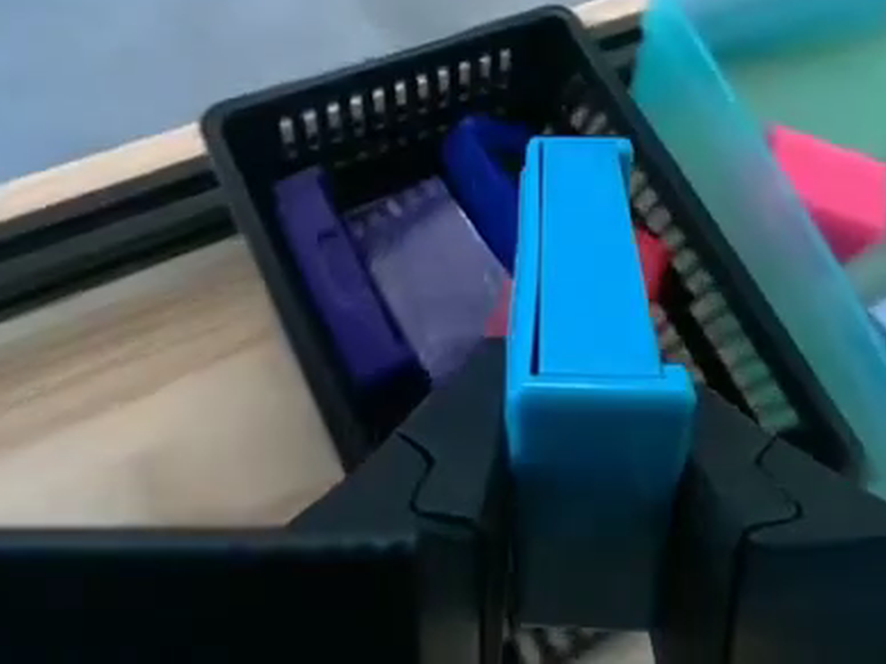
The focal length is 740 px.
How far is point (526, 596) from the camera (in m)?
0.078
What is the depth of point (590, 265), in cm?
8.7
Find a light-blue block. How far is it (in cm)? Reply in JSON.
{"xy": [599, 402], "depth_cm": 6.8}
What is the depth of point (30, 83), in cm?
108.8
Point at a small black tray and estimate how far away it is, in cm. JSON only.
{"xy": [359, 119], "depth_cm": 21.6}
